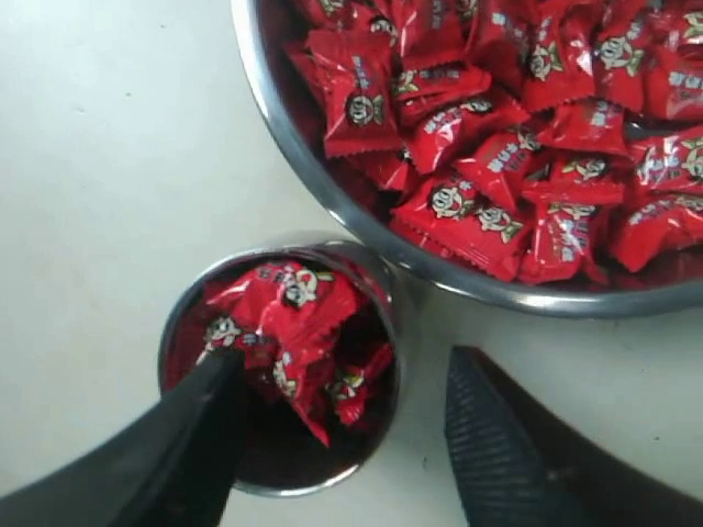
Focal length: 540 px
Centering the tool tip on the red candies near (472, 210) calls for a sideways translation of 2 inches right.
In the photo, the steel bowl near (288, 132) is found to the left of the gripper.
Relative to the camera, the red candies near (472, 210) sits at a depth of 8 inches.
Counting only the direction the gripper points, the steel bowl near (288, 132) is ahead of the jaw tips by 3 inches.
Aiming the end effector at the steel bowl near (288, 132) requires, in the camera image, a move up.
